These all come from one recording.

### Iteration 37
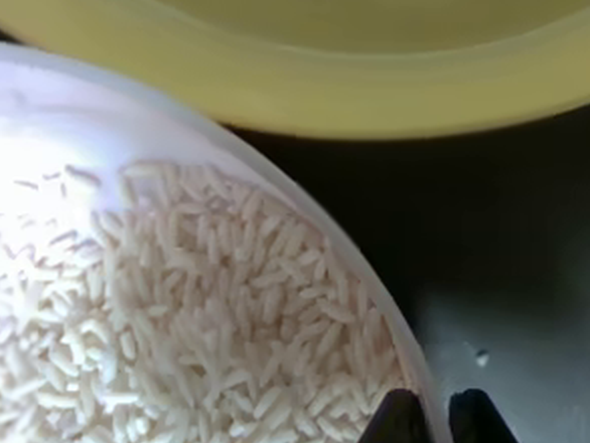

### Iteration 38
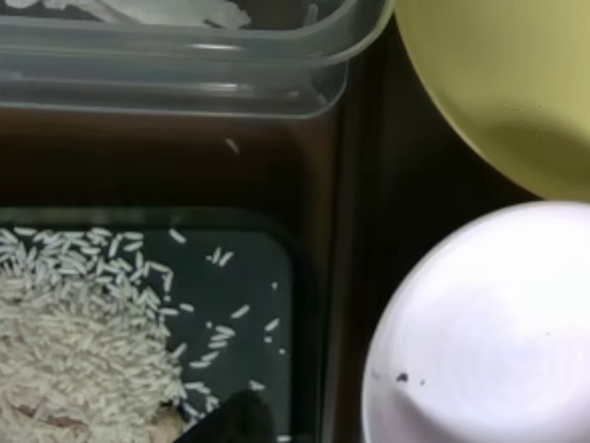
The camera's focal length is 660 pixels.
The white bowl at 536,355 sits 233 millimeters from the camera.
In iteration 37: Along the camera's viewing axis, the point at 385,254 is 116 millimeters out.
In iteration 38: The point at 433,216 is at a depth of 236 millimeters.
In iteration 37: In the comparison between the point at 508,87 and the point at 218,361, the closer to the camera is the point at 508,87.
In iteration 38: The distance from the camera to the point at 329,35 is 190 millimeters.
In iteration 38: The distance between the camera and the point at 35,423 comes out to 238 millimeters.
